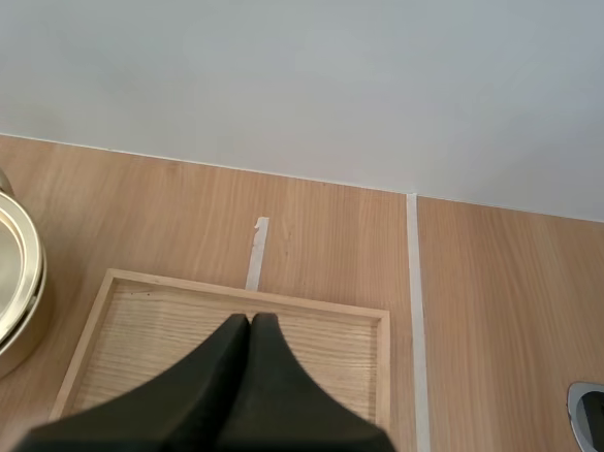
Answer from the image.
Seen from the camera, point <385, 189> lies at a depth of 0.466 m.
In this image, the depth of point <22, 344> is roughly 0.315 m.
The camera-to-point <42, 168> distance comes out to 0.434 m.
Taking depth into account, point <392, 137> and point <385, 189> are 0.087 m apart.
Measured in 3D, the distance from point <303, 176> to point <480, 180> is 0.195 m.
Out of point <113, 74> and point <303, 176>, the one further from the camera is point <303, 176>.
